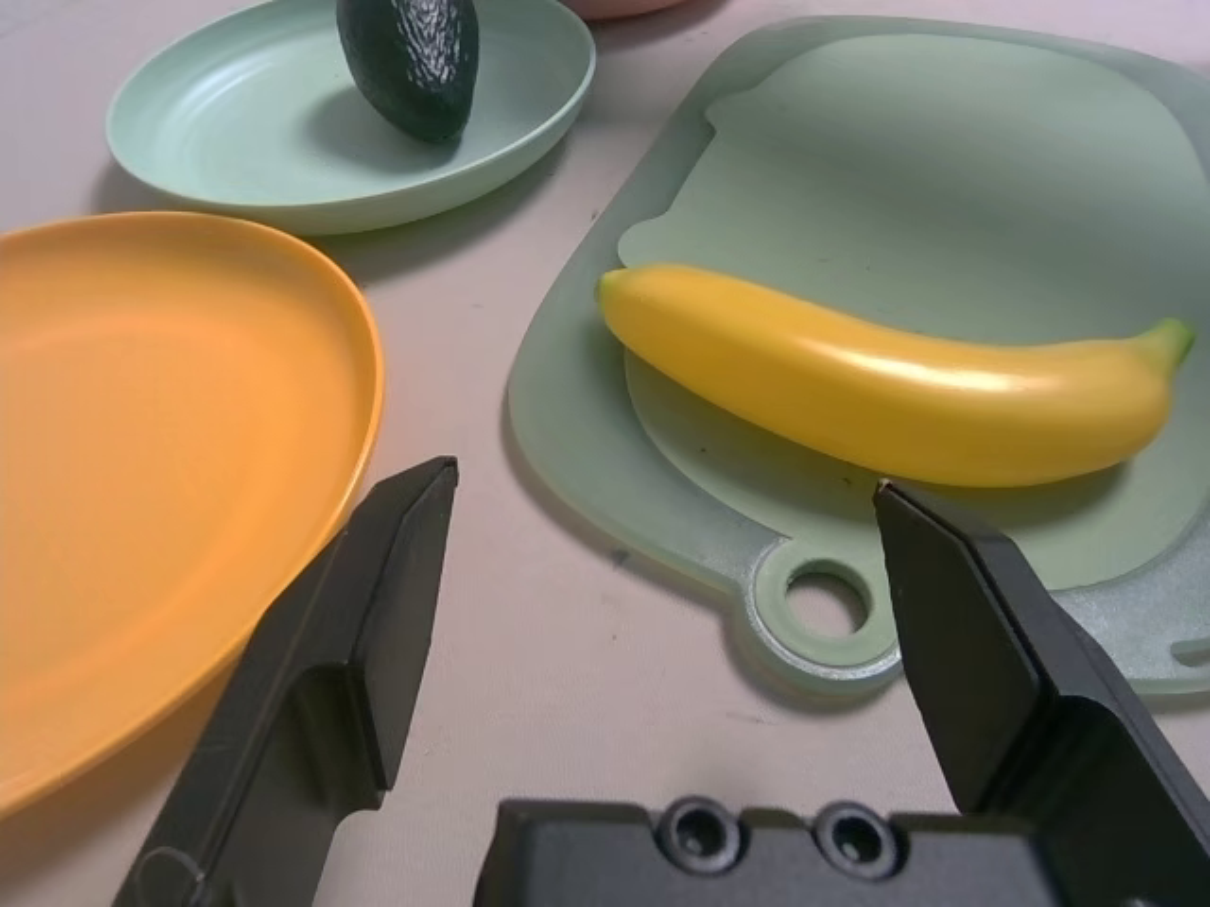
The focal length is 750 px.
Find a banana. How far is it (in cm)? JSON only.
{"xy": [887, 369], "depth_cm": 17.3}
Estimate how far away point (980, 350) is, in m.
0.178
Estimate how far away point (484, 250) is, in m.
0.268
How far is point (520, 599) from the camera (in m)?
0.181
